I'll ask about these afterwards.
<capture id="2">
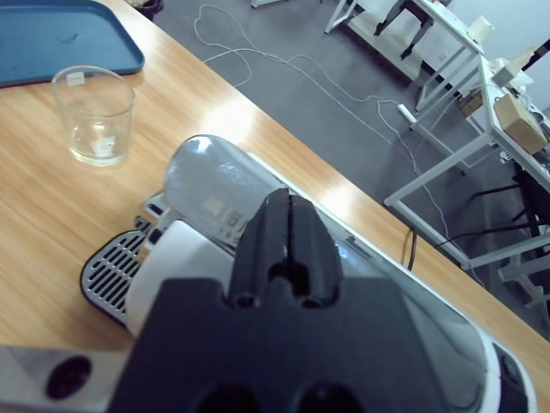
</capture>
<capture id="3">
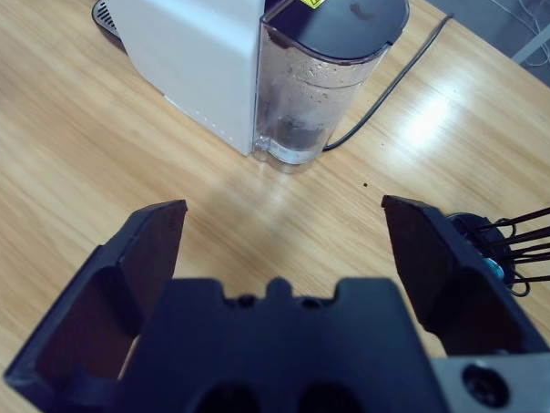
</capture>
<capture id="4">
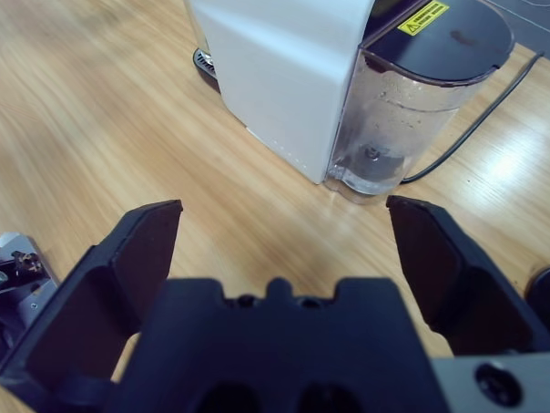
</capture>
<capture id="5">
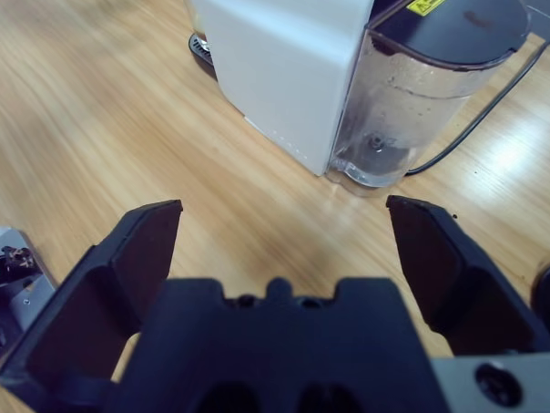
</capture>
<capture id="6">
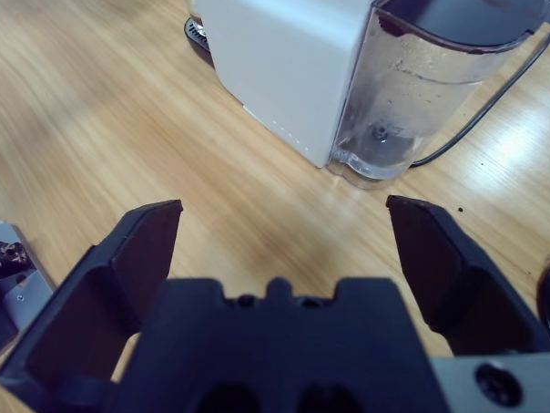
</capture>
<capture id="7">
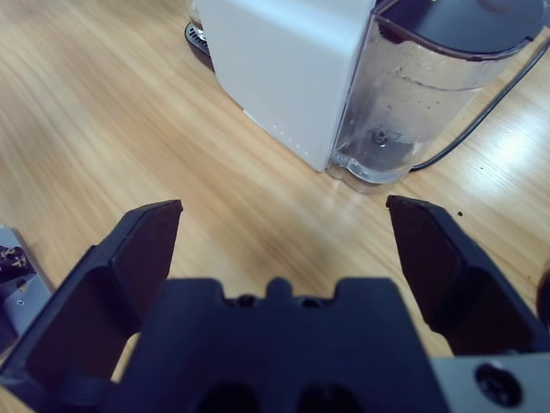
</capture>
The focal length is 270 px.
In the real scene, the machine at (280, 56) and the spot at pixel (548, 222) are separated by 0.31 m, point to point.
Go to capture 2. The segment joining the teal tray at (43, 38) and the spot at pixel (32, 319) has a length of 0.36 m.
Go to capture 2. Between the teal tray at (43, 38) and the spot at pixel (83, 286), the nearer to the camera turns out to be the spot at pixel (83, 286).
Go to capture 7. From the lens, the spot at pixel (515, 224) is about 0.27 m away.
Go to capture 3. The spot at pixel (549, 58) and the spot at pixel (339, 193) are 2.30 m apart.
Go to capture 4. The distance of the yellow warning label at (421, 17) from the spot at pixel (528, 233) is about 0.26 m.
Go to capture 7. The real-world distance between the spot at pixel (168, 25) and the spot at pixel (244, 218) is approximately 0.32 m.
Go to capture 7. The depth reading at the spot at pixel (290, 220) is 0.28 m.
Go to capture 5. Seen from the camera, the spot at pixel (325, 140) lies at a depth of 0.25 m.
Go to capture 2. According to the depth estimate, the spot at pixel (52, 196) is 0.27 m from the camera.
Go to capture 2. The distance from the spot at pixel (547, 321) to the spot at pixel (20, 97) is 3.22 m.
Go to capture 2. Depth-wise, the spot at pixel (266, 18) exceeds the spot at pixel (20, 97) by 2.23 m.
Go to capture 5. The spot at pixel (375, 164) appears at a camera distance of 0.24 m.
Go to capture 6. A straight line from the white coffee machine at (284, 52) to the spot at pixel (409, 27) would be 0.10 m long.
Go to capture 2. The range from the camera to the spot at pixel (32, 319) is 0.22 m.
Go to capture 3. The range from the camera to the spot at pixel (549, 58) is 1.63 m.
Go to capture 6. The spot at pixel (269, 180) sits 0.29 m from the camera.
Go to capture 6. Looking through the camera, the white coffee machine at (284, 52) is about 0.21 m away.
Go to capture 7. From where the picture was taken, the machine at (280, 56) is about 0.21 m away.
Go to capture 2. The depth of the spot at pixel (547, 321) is 2.05 m.
